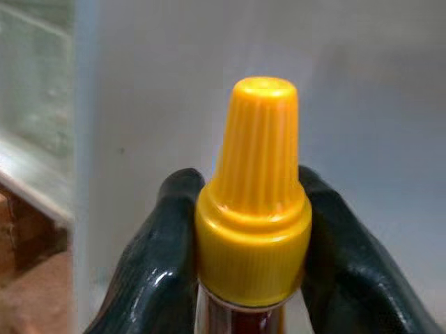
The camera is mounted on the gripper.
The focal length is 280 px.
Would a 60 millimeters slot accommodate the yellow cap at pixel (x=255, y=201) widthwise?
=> Yes.
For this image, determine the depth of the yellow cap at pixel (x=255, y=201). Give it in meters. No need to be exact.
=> Approx. 0.06 meters.
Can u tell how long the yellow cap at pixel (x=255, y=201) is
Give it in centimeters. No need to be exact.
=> Approx. 5 centimeters.
